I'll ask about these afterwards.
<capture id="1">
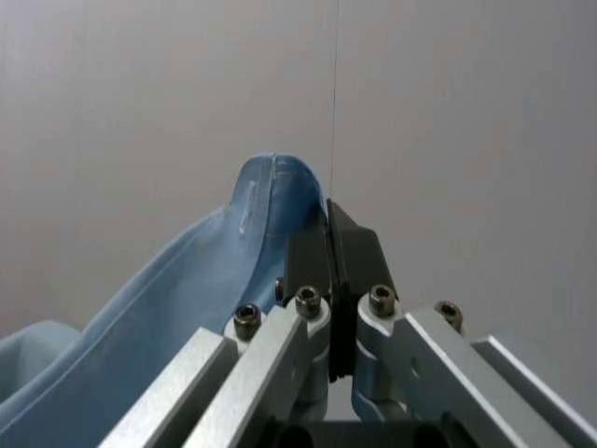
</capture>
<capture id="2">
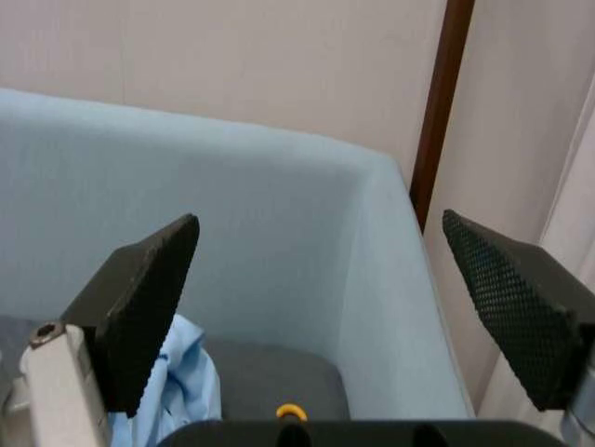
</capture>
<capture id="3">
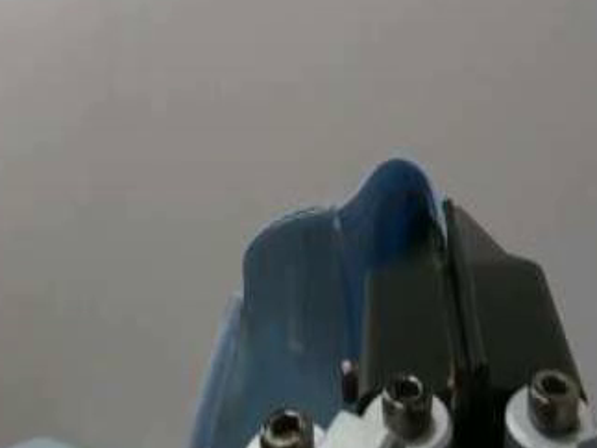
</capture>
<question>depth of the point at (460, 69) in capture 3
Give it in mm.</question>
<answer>657 millimeters</answer>
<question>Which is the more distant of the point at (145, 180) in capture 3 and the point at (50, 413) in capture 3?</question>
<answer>the point at (50, 413) in capture 3</answer>
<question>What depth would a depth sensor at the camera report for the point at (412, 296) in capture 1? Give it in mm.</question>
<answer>447 millimeters</answer>
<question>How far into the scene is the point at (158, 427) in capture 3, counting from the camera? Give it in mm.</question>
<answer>1086 millimeters</answer>
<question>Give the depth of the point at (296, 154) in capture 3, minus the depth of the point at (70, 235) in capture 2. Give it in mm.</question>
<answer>185 millimeters</answer>
